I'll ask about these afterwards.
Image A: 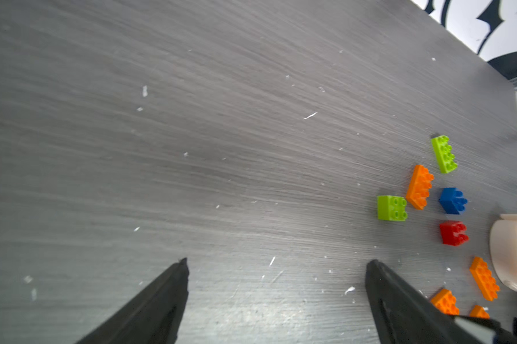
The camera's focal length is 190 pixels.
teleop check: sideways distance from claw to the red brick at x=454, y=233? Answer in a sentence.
The lateral offset of the red brick at x=454, y=233 from the gripper fingertips is 11.6 inches to the right.
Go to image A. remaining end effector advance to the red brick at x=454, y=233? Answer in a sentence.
The along-axis distance from the fingertips to the red brick at x=454, y=233 works out to 6.7 inches.
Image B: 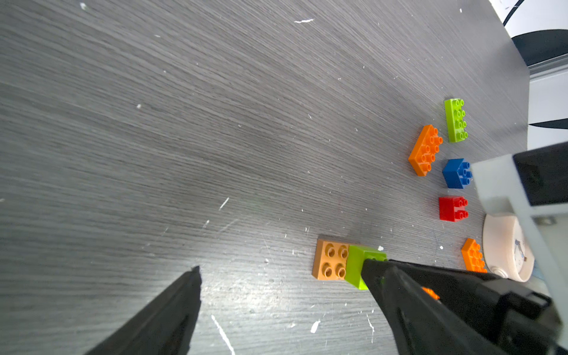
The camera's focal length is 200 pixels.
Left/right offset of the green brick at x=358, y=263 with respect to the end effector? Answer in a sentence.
Measured left/right from the fingertips, the green brick at x=358, y=263 sits 2.5 inches to the right.
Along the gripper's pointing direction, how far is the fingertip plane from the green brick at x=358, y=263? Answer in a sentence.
Measured along the approach axis, the fingertips are short of the green brick at x=358, y=263 by 2.4 inches.
